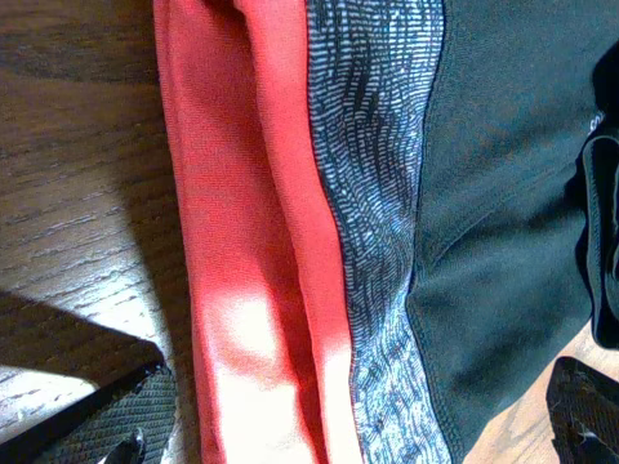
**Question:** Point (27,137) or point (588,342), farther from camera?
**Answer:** Point (588,342)

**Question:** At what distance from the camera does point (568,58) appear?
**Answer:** 154 millimeters

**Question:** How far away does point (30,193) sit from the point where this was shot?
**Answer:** 76 millimeters

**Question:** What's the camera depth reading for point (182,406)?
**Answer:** 103 millimeters

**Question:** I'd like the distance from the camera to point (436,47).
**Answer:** 86 millimeters

